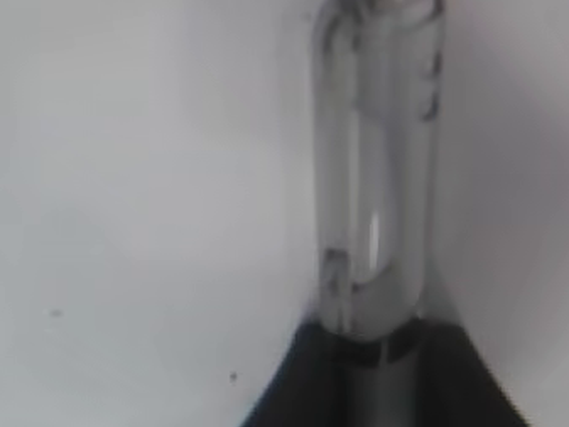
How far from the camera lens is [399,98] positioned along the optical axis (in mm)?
96

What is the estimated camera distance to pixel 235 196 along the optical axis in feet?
0.347

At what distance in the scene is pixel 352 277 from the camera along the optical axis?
0.349 feet

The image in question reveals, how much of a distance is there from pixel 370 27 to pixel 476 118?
0.063ft

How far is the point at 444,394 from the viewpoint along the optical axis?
3.80 inches

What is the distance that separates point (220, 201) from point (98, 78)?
0.021m

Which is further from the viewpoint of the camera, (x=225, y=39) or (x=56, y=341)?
(x=56, y=341)

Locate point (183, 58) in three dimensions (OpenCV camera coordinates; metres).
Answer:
(-0.012, -0.018, 0.099)

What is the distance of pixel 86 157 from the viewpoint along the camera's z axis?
10.9cm

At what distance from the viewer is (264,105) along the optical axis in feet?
0.327

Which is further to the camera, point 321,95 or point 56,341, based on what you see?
point 56,341

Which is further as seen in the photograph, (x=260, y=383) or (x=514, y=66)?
(x=260, y=383)

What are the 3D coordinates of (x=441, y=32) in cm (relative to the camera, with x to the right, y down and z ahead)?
(1.8, -2.1, 9.5)

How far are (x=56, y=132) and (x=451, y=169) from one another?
5.0 cm

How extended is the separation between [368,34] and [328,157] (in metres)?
0.016

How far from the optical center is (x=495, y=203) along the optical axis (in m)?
0.106

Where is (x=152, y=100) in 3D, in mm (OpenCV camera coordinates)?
(-16, -14, 103)

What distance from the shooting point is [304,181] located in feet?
0.338

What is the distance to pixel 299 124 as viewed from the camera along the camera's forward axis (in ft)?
0.327

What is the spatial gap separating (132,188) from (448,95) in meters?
0.042
